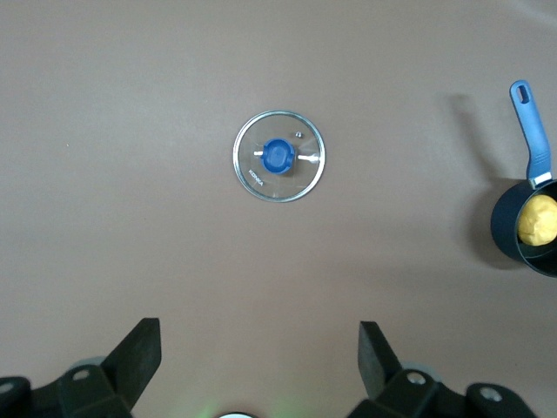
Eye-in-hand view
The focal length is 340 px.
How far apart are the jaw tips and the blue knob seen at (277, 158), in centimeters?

44.4 centimeters

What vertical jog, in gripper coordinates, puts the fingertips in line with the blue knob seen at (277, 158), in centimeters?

11.8 centimeters up

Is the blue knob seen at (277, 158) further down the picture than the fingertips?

no

